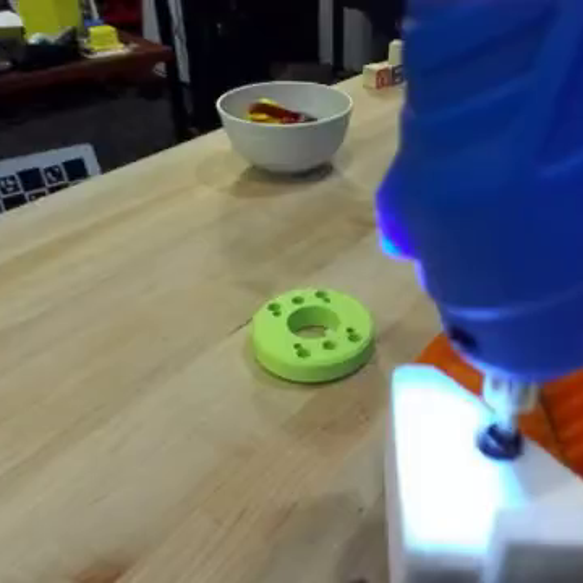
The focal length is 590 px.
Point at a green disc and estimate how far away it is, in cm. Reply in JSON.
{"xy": [313, 323], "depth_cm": 44.7}
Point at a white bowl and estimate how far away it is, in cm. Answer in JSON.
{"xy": [284, 148], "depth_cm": 62.1}
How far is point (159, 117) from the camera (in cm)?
336.4
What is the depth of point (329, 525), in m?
0.32
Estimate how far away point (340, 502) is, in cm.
33.1
